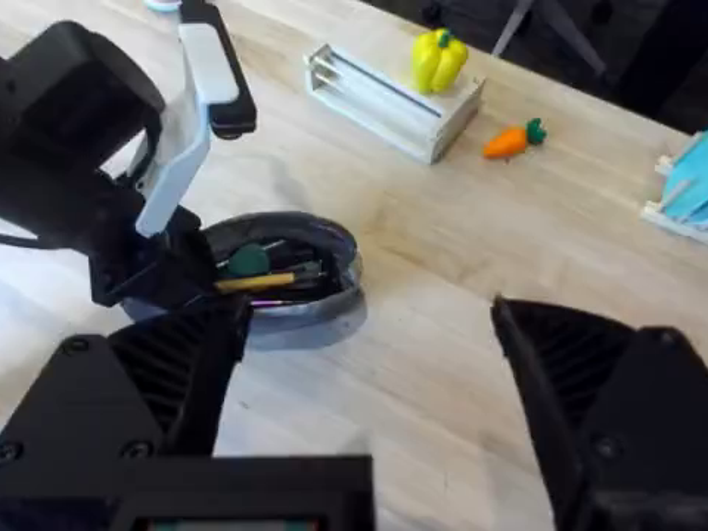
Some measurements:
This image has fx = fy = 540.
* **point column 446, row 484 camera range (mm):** 506
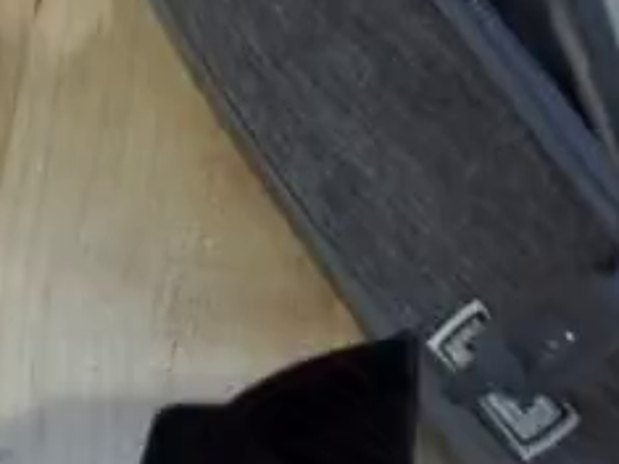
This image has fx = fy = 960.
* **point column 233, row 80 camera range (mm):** 243
